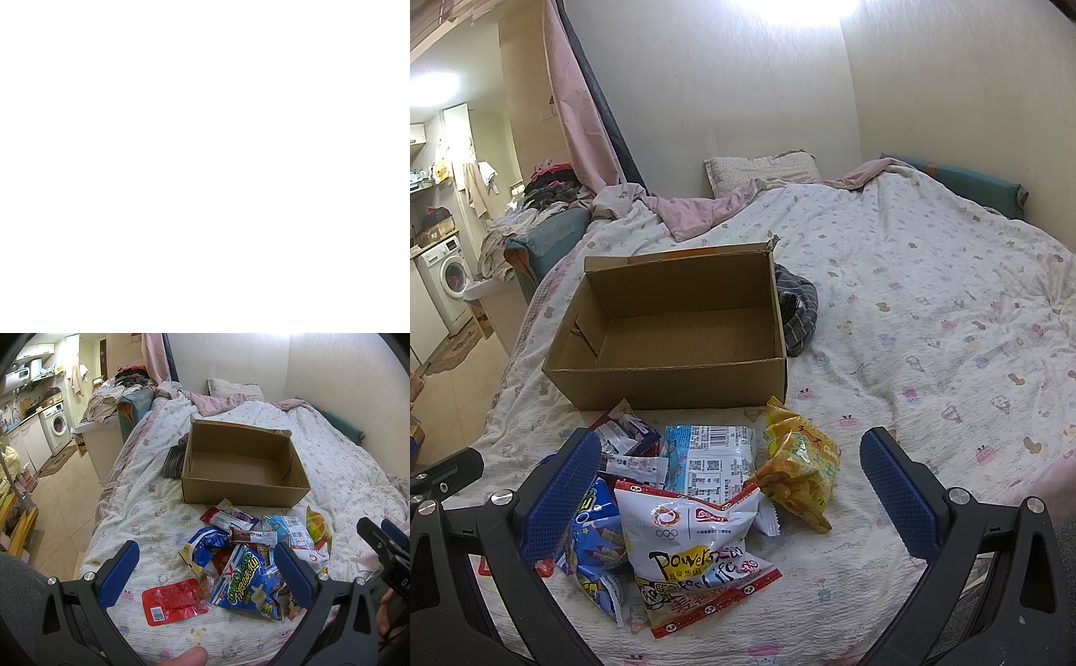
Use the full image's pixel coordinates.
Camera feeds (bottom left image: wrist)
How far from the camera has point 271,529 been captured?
0.863 feet

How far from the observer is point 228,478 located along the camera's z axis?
41.7 centimetres

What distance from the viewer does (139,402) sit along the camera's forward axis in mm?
514

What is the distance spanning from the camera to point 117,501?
1.204ft

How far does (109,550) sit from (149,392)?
0.810 meters

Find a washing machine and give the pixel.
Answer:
(58, 428)

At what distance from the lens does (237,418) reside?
0.774 metres

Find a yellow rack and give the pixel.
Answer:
[18,527]

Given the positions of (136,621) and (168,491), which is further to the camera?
(168,491)

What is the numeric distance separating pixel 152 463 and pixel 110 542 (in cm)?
27.2

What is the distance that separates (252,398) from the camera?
101.9 centimetres

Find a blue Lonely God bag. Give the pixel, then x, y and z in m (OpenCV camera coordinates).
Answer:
[246, 584], at (0.054, 0.117, 0.184)

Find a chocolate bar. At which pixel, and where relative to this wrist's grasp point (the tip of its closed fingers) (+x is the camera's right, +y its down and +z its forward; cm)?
(252, 535), offset (7.4, 2.6, 10.8)

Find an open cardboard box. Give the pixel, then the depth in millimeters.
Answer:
(246, 494), 320 millimeters

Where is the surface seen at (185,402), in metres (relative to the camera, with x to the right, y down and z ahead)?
(-0.118, -0.526, 0.762)

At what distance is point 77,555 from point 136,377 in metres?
1.179

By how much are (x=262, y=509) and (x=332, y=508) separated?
234 millimetres

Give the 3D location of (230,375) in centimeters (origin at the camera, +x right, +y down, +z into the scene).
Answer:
(27.4, -136.0, 136.1)

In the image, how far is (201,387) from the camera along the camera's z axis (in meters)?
1.425

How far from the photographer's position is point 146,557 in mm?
258

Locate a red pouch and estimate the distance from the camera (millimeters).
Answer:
(172,602), 197 millimeters

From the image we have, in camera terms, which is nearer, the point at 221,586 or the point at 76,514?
the point at 221,586
